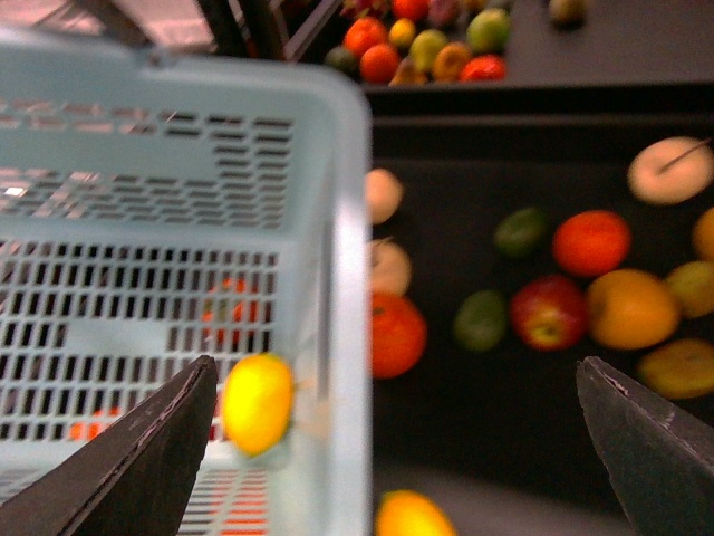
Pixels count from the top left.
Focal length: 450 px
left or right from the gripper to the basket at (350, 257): left
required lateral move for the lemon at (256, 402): left
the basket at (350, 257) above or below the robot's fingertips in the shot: above
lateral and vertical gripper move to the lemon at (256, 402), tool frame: 82 mm left, 172 mm down
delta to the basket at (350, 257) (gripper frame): 11 mm left, 31 mm down, 115 mm forward
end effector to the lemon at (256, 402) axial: 155 mm
